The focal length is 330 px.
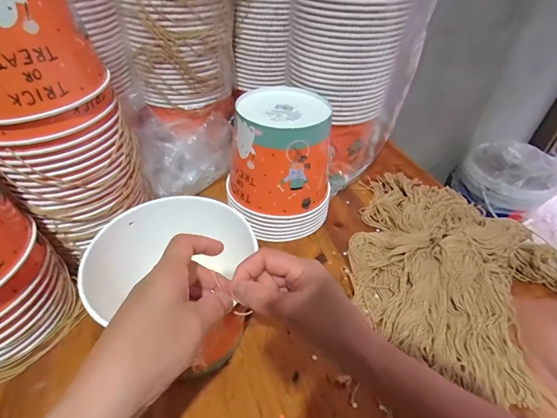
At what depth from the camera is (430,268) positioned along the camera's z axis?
1.426ft

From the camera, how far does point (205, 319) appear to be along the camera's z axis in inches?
8.63

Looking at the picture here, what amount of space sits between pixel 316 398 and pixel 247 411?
2.88 inches

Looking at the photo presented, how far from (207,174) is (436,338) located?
16.29 inches

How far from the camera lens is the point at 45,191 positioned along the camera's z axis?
0.364 metres

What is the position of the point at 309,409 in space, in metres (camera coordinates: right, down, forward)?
(0.031, 0.206, 0.339)

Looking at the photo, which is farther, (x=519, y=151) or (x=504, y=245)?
(x=519, y=151)

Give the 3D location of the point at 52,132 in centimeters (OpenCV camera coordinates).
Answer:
(-24.0, -8.0, 33.7)

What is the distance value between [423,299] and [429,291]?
14mm

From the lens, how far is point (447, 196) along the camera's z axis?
0.557 m

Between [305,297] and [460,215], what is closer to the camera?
[305,297]

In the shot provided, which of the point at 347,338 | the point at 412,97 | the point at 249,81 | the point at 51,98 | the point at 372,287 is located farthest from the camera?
the point at 412,97

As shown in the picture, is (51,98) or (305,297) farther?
(51,98)

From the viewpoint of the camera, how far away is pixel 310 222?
0.513 metres

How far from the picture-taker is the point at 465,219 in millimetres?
512

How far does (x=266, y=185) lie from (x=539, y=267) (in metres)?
0.383

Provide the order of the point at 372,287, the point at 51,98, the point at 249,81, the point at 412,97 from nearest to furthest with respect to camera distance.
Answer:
the point at 51,98, the point at 372,287, the point at 249,81, the point at 412,97

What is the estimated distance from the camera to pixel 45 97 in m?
0.314

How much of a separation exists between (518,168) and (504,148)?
0.109m

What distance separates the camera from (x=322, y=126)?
0.427m

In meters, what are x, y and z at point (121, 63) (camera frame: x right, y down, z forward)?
(-0.251, -0.233, 0.513)

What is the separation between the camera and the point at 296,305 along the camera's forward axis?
25.4 centimetres

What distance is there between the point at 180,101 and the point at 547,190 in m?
1.259
